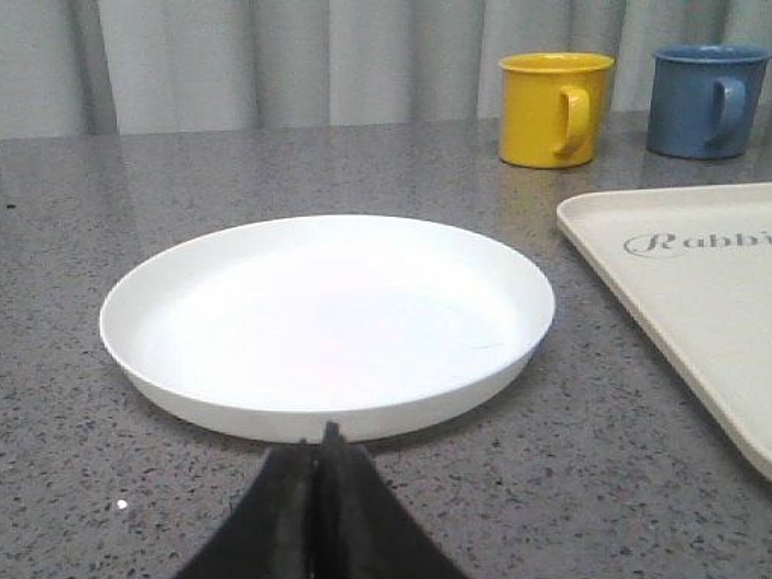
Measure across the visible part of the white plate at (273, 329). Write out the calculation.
True size ≈ 17.3 cm
Edge pixels: (102, 334), (549, 322)
Apparent size = √((549 − 102)² + (334 − 322)²) = 447 px
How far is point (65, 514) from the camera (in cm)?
22.8
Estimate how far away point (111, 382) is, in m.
0.301
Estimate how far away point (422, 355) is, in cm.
30.4
